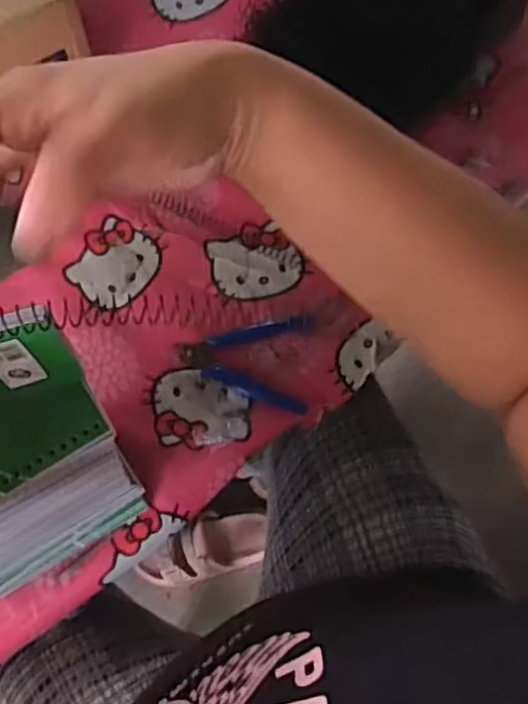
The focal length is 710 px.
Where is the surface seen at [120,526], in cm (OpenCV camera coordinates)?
(-11.4, 13.9, 56.5)

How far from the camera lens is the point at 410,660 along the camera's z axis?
26.6 centimetres

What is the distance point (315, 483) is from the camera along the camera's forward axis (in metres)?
0.653

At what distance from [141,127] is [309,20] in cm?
54.6

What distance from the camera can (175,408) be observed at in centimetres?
59.6

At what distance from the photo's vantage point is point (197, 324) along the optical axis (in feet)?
2.026

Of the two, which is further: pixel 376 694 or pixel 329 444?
pixel 329 444

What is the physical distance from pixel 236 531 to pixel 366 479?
2.128 feet

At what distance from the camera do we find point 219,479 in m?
0.582

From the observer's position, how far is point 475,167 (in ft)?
2.086

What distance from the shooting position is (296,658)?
30.3cm

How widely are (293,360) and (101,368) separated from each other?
0.162m

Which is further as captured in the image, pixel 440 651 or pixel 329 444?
pixel 329 444

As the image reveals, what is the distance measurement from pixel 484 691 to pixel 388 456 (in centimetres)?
41.8

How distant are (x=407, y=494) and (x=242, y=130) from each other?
0.416m

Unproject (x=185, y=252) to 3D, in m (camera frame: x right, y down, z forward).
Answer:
(-0.070, -0.089, 0.635)

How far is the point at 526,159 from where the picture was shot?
651mm

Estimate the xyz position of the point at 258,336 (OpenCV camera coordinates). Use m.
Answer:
(-0.006, -0.013, 0.614)

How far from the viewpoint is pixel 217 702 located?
12.26 inches

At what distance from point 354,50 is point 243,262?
25.2 cm
